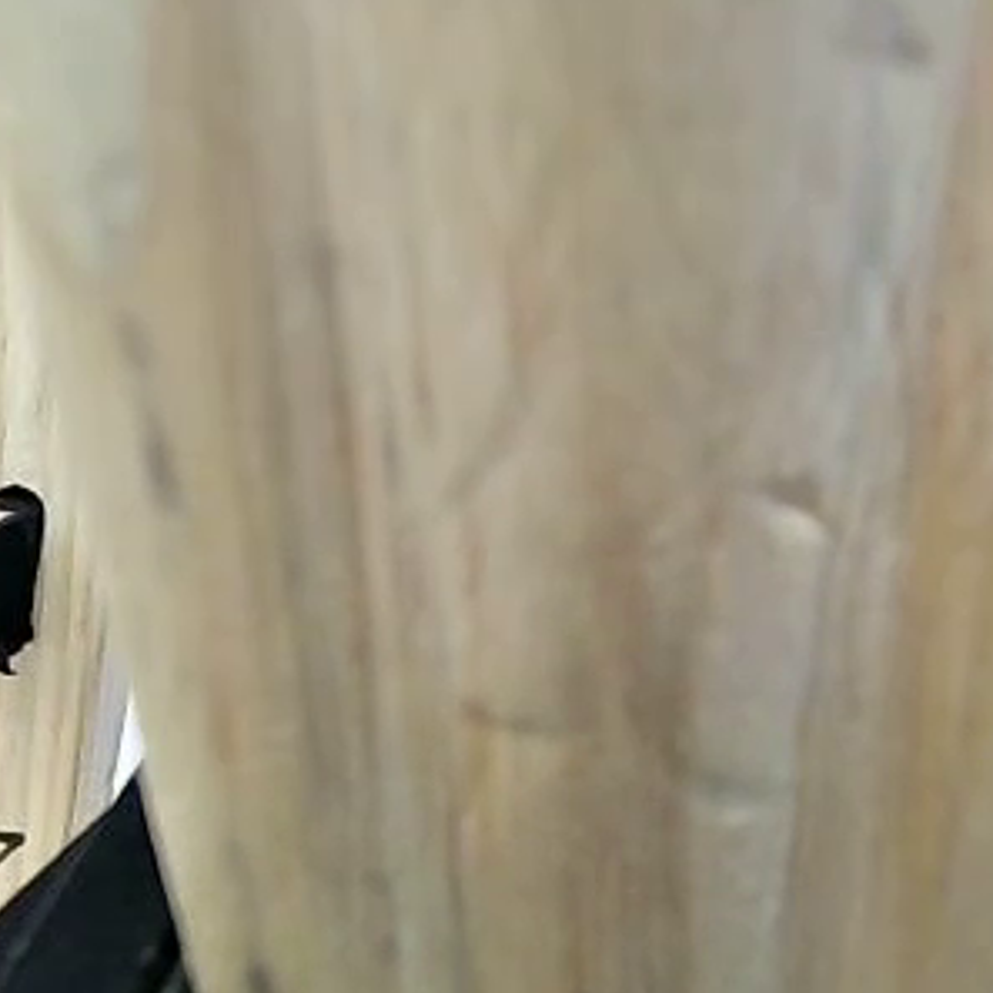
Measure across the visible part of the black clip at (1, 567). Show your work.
Actual size ≈ 3.4 cm
Endpoints: (1, 489), (1, 673)
Apparent size = 673 − 489 = 184 px
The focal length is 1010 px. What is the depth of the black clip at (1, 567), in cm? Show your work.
Depth = focal length × actual size ÷ apparent size = 1010 × 3.4 ÷ 184 = 18.7 cm
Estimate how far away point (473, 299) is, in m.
0.042
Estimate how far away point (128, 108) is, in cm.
4.0
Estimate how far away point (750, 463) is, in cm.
4.5
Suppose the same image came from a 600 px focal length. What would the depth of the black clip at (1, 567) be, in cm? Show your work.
Depth = focal length × actual size ÷ apparent size = 600 × 3.4 ÷ 184 = 11.1 cm
